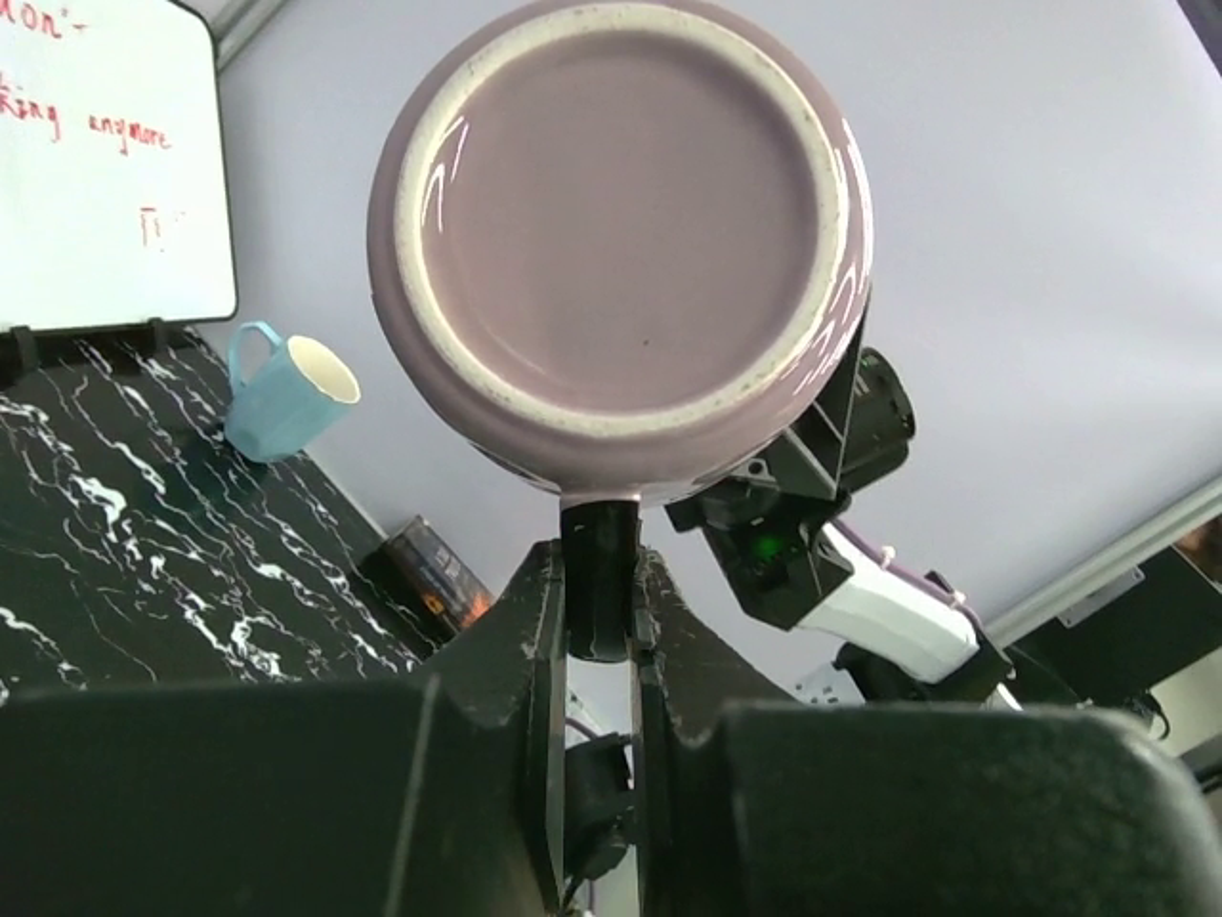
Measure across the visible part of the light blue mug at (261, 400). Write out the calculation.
True size: about 12.3 cm
Edge pixels: (226, 436), (319, 342)
Apparent size = sqrt((319 - 226)^2 + (436 - 342)^2) = 132 px
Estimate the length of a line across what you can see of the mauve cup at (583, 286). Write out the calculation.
True size: about 8.0 cm
Edge pixels: (470, 440), (769, 36)
Apparent size = sqrt((769 - 470)^2 + (440 - 36)^2) = 503 px
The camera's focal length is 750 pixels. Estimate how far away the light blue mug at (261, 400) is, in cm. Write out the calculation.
Depth = focal length * true size / apparent size = 750 * 12.3 / 132 = 69.9 cm
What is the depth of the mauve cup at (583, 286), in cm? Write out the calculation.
Depth = focal length * true size / apparent size = 750 * 8.0 / 503 = 11.9 cm
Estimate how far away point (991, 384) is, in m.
0.807
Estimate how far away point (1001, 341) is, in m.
0.794
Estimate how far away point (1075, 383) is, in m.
0.800
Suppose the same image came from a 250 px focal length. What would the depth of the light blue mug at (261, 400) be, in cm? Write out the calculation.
Depth = focal length * true size / apparent size = 250 * 12.3 / 132 = 23.3 cm
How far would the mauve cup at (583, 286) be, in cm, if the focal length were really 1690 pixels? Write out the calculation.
Depth = focal length * true size / apparent size = 1690 * 8.0 / 503 = 26.9 cm
